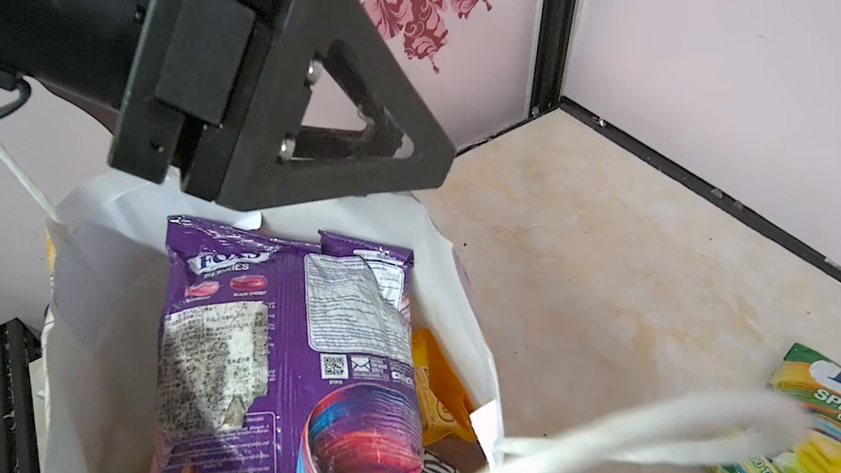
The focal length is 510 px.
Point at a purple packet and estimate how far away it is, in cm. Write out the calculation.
Position in the image: (272, 367)
Edges: (158, 392), (421, 421)
Span in pixels = sqrt((421 - 158)^2 + (421 - 392)^2) = 265 px
True span: about 10.8 cm
Distance from the camera = focal length * true span / span in pixels = 510 * 10.8 / 265 = 20.8 cm
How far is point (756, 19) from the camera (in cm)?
48.9
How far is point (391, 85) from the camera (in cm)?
15.3
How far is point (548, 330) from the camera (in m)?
0.474
